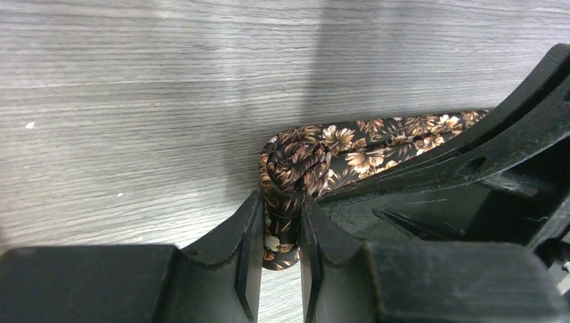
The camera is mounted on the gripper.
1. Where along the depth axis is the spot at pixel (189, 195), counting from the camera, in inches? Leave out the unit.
6
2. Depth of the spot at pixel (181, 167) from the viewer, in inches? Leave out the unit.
6
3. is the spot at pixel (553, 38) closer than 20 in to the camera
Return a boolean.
True
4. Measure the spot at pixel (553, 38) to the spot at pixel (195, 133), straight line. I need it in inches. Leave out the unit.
12
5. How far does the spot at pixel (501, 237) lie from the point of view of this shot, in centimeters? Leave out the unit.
10
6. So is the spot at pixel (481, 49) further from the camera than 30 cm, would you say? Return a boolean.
False
